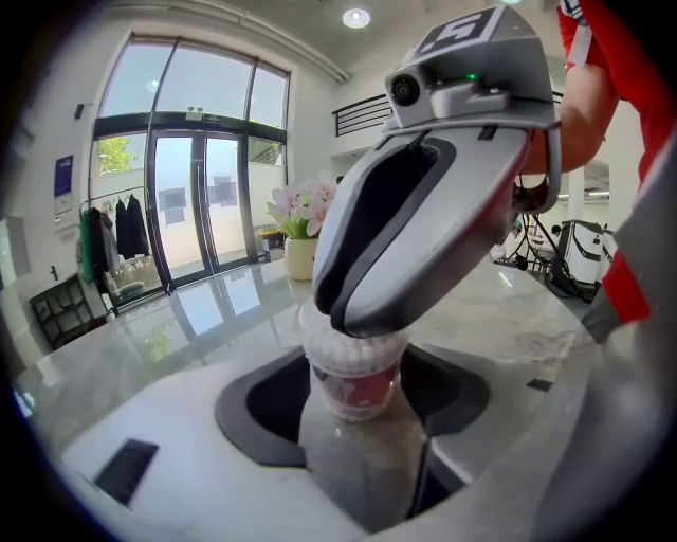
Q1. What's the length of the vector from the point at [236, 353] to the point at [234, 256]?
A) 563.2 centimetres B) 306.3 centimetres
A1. B) 306.3 centimetres

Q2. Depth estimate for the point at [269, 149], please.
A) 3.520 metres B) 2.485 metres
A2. B) 2.485 metres

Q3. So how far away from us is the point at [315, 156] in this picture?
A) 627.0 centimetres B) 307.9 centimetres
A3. B) 307.9 centimetres

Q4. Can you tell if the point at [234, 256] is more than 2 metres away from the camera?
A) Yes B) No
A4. A) Yes

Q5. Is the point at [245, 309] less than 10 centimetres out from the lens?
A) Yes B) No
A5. B) No

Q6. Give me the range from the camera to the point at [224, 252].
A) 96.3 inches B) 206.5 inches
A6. A) 96.3 inches

